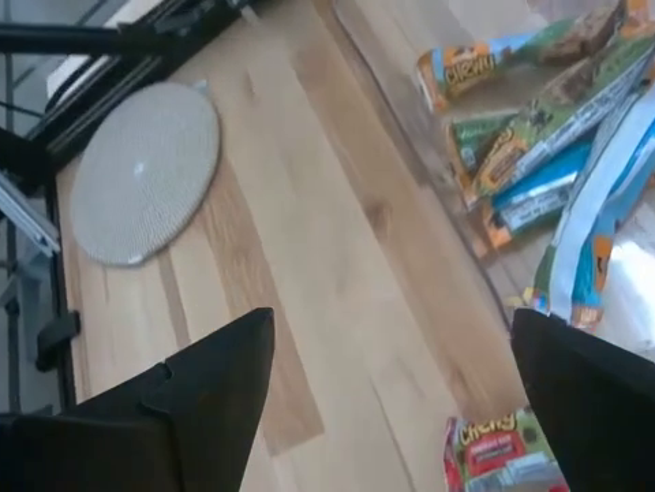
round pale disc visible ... Yes.
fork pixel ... Not in this picture.
